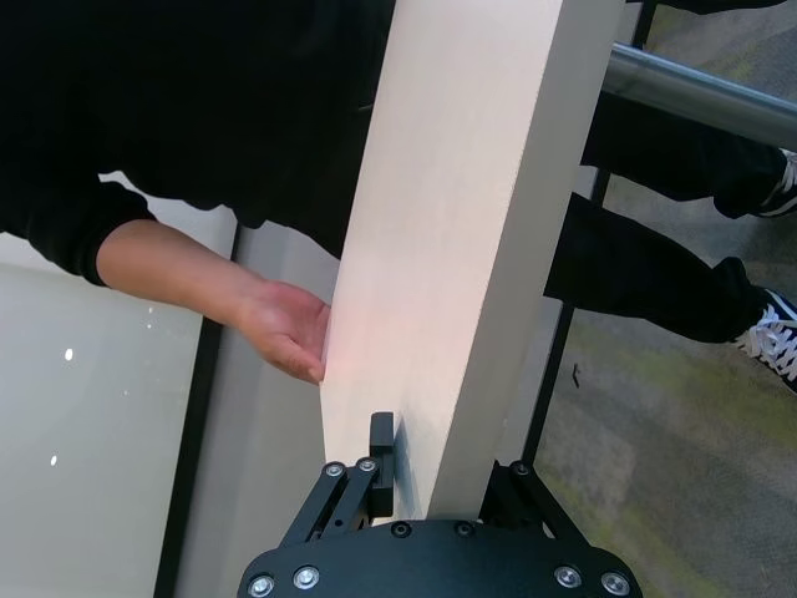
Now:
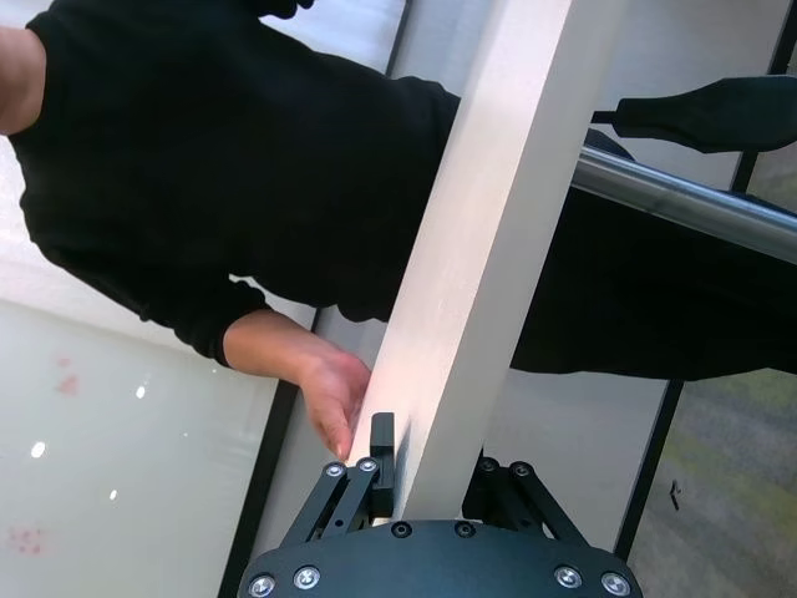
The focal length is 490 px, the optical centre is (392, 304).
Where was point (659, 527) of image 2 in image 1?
[564, 404]
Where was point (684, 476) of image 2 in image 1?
[583, 358]
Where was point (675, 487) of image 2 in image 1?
[576, 369]
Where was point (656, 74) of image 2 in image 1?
out of view
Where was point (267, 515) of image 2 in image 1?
[207, 442]
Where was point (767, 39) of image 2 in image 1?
out of view
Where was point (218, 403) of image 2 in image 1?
[143, 340]
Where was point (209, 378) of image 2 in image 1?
[130, 316]
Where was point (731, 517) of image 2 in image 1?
[617, 383]
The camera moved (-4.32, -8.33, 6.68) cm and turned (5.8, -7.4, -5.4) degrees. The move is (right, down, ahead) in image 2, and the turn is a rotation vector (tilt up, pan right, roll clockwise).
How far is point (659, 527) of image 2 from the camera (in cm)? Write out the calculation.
In image 1: (564, 404)
Lens distortion: small
With the camera's turn undone = (564, 404) rotated by (-5.8, 7.4, 5.4) degrees = (631, 485)
Shift in y = 485 − 527 = -42 px
Pixels from centre = 485 − 304 = 181 px
Depth = (focal length × move down − pixels from centre × move ahead) ÷ shift = (490 × (-8.33) − 181 × 6.68) ÷ (-42) = (-4081.7 − 1209.08) ÷ (-42) = -5290.78 ÷ (-42) = 126.0 cm
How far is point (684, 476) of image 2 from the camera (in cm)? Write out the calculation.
In image 1: (583, 358)
Lens distortion: small
With the camera's turn undone = (583, 358) rotated by (-5.8, 7.4, 5.4) degrees = (656, 436)
Shift in y = 436 − 476 = -40 px
Pixels from centre = 436 − 304 = 132 px
Depth = (focal length × move down − pixels from centre × move ahead) ÷ shift = (490 × (-8.33) − 132 × 6.68) ÷ (-40) = (-4081.7 − 881.76) ÷ (-40) = -4963.46 ÷ (-40) = 124.1 cm
